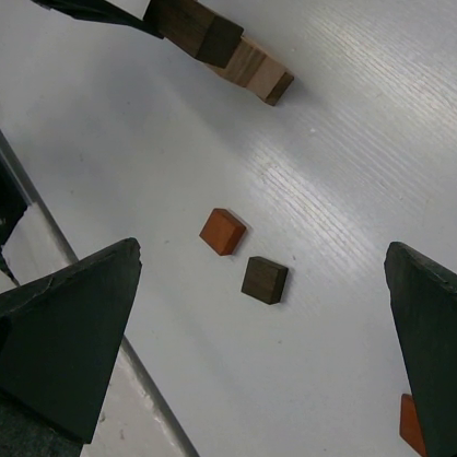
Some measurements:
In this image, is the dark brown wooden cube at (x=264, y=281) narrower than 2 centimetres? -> no
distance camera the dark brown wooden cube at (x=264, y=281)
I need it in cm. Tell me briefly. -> The distance from the camera to the dark brown wooden cube at (x=264, y=281) is 33.5 centimetres.
